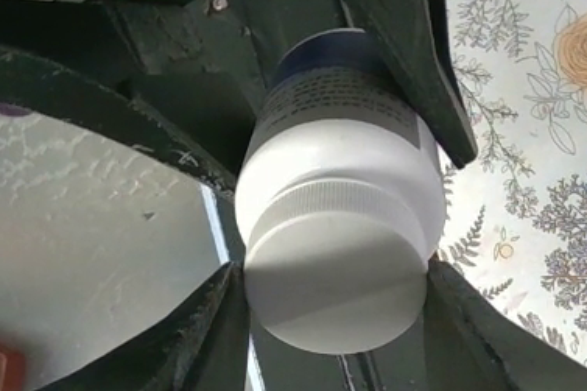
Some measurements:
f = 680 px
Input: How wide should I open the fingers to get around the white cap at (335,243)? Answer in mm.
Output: 37
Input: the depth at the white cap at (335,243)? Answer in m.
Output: 0.136
